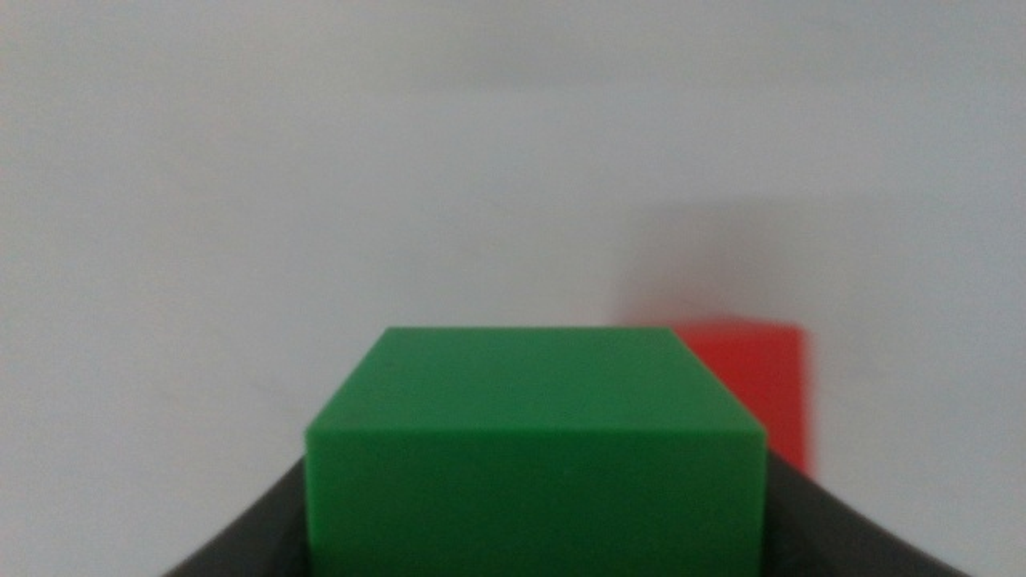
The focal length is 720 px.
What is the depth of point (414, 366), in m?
0.126
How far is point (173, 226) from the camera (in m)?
0.252
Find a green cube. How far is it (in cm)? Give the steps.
Pixel: (529, 451)
Edge pixels: (306, 451), (765, 451)
Apparent size = 765 - 306 = 459 px
Real size: about 5.6 cm
Distance from the camera = focal length * real size / apparent size = 720 * 5.6 / 459 = 8.8 cm
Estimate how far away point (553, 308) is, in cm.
26.5
